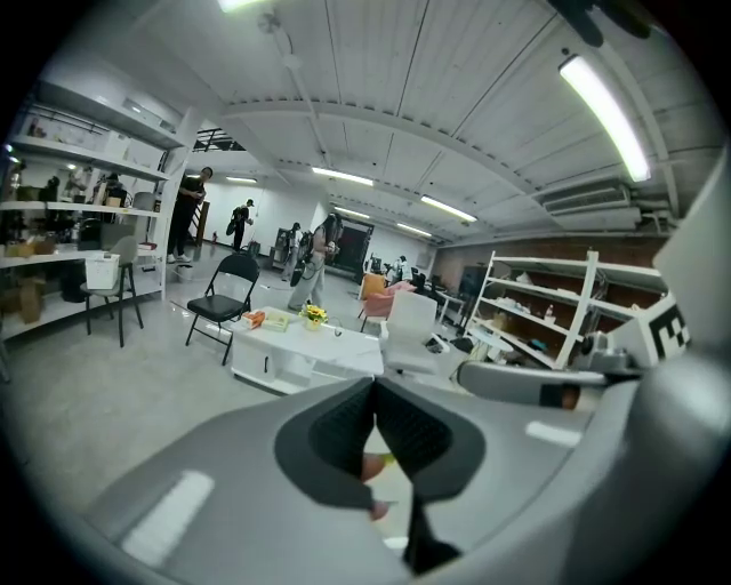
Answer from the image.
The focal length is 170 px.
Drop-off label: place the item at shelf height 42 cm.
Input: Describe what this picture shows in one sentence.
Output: A fisheye view past a gripper's dark jaws shows a bright workshop-like room with shelves, chairs, a low table and several people in the background.
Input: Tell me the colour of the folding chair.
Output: The folding chair is black.
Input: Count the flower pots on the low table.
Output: There is one flower pot on the low table.
Input: I want to know how far the table @ <307, 352> is from the camera.
Output: Looking through the camera, the table @ <307, 352> is about 0.95 m away.
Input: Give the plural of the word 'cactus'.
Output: Cacti or cactuses
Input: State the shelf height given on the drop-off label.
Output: The label gives a shelf height of 42 cm.
